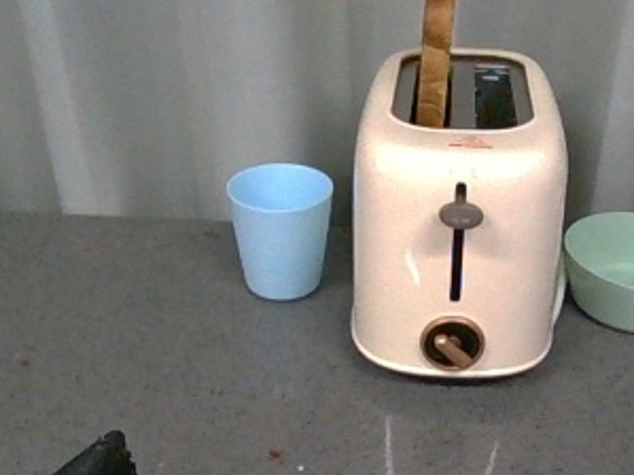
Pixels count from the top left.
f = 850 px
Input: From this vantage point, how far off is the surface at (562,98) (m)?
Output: It's about 0.690 m away.
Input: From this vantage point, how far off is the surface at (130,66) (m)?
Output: It's about 0.727 m away.
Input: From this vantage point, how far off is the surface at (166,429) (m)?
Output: It's about 0.523 m away.
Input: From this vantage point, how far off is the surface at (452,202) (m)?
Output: It's about 0.472 m away.
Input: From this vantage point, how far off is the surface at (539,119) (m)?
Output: It's about 0.520 m away.
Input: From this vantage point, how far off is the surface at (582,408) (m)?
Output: It's about 0.526 m away.
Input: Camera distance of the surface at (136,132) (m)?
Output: I'd estimate 0.758 m.
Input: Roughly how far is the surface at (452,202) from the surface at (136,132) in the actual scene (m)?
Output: Somewhere around 0.375 m.
